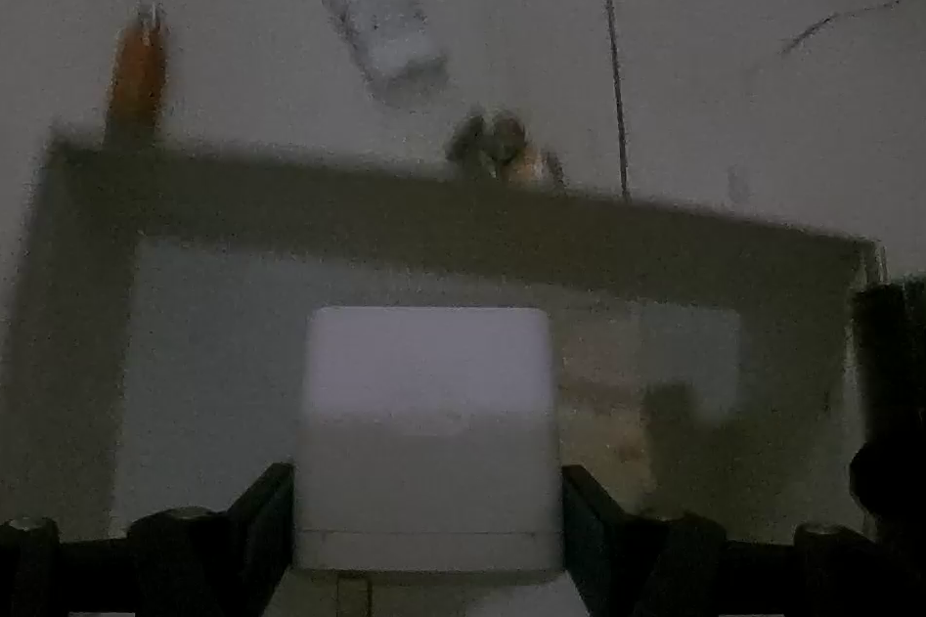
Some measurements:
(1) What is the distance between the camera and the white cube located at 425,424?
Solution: Depth: 5.2 in.
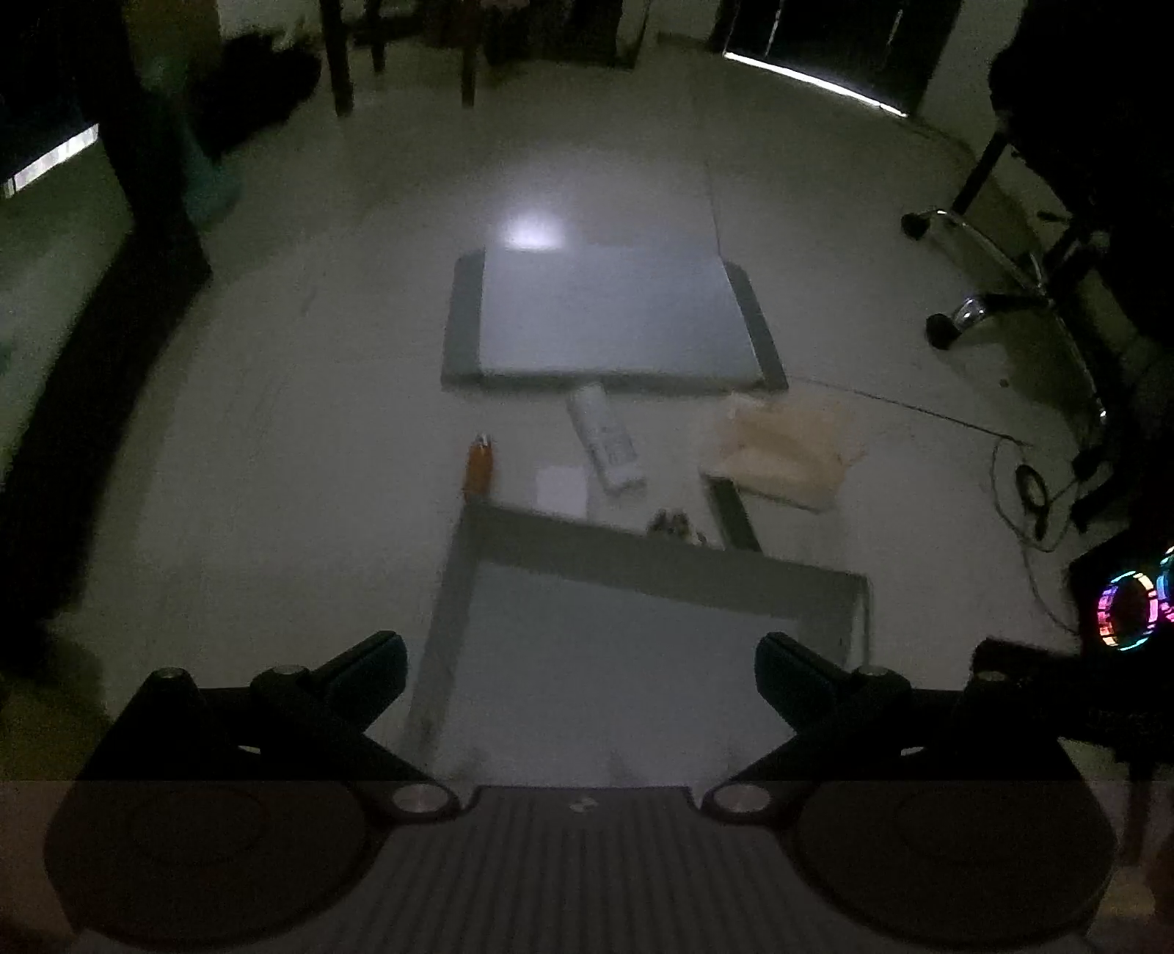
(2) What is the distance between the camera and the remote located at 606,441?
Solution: Depth: 23.4 in.
